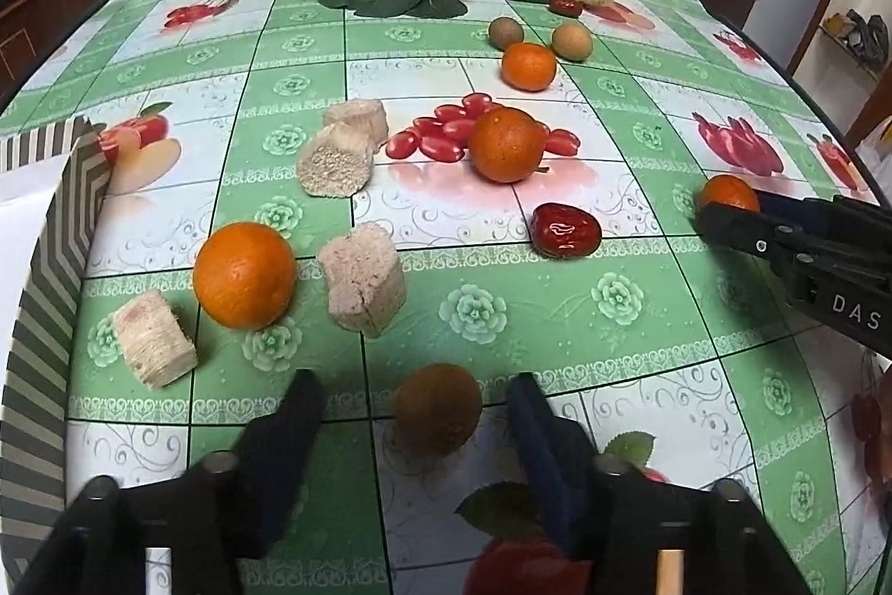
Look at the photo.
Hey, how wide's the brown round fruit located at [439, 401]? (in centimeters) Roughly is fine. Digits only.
2
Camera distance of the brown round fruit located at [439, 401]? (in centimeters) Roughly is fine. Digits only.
11
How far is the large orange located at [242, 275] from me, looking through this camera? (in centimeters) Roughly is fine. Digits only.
12
